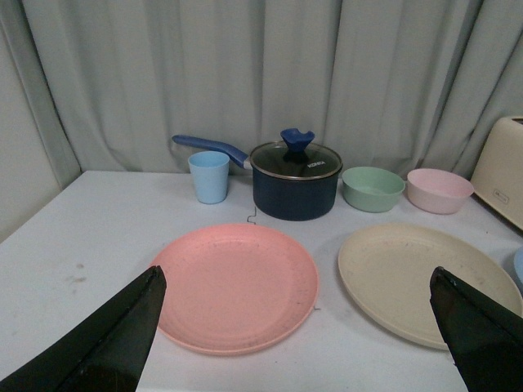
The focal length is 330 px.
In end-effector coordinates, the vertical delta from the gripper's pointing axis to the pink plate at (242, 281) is 25 centimetres down.
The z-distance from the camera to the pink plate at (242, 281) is 45 centimetres.
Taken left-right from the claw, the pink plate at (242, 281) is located 3 centimetres to the left.
